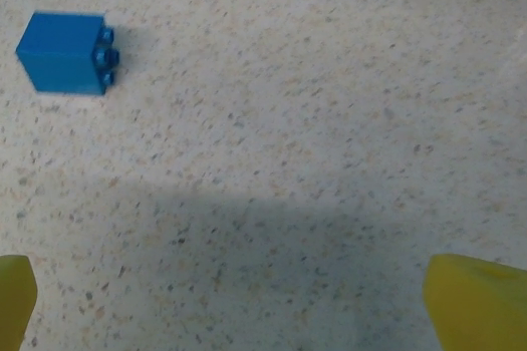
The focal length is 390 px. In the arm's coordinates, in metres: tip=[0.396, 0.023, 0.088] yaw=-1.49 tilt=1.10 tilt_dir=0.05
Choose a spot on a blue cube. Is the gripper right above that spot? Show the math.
Blue cube: pixel (66, 53)
Where the gripper would land: (218, 333)
Gap right in the picture ≈ -0.077 m
Gap up in the picture ≈ 0.120 m
Picture right, in the arm's axes = (cos(yaw), sin(yaw)) = (cos(-1.49), sin(-1.49)) = (0.081, -0.997)
Picture up, in the arm's axes = (-sin(yaw), cos(yaw)) = (0.997, 0.081)
Move = gap right × picture right + gap up × picture up = -0.077 × (0.081, -0.997) + 0.120 × (0.997, 0.081) = (0.113, 0.086) m
Target = tip + move = (0.396, 0.023) + (0.113, 0.086) = (0.509, 0.109) m
Length of the move = √(0.113² + 0.086²) = 0.142 m
Lined up (within 0.02 m)? 0.142 ≥ 0.02, so no
